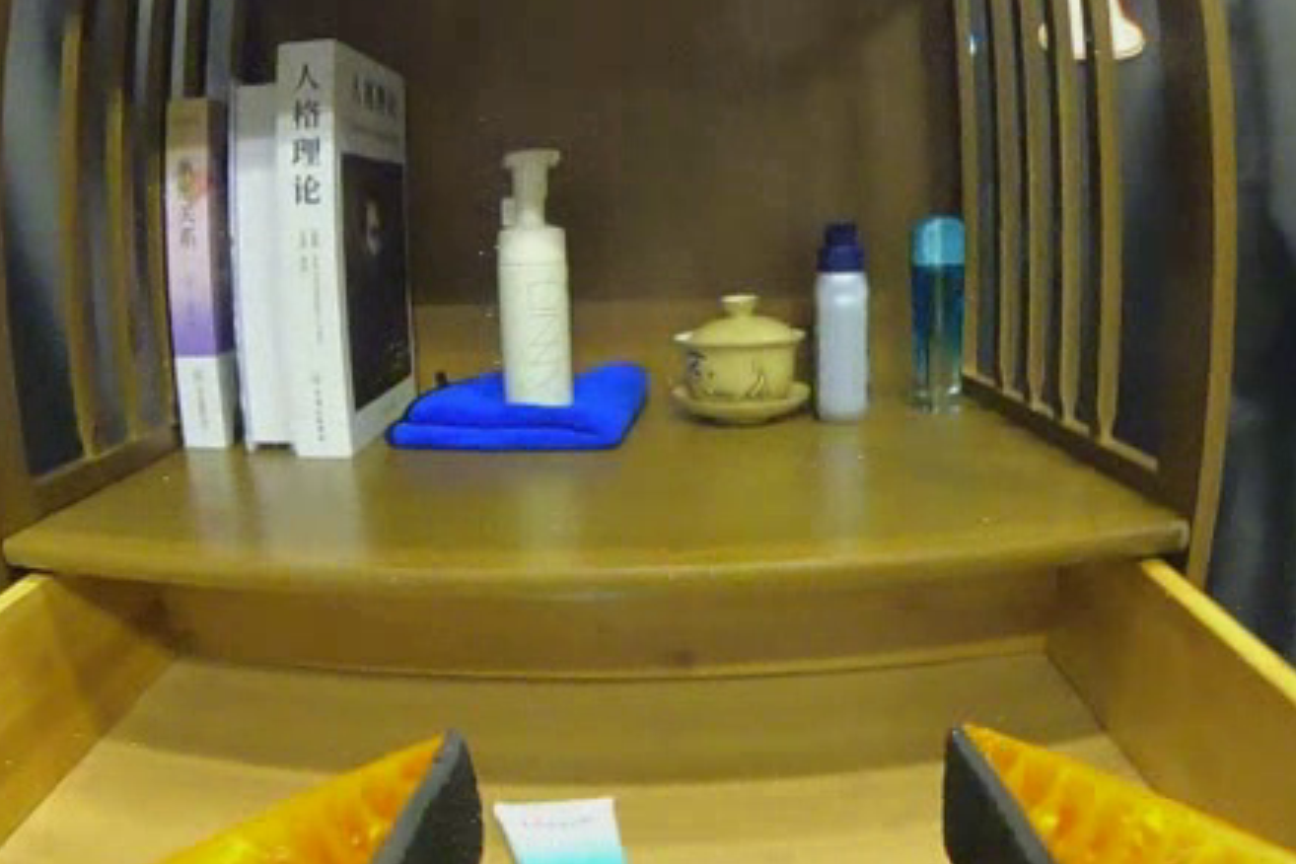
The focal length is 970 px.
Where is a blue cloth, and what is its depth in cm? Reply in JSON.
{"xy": [466, 415], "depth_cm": 55.5}
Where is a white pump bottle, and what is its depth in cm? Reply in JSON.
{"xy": [531, 247], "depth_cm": 58.2}
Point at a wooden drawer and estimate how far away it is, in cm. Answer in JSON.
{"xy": [110, 711], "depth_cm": 38.2}
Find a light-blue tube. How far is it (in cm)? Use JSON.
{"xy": [569, 859], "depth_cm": 29.2}
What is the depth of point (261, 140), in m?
0.504
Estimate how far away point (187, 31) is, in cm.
53.4
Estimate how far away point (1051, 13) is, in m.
0.483
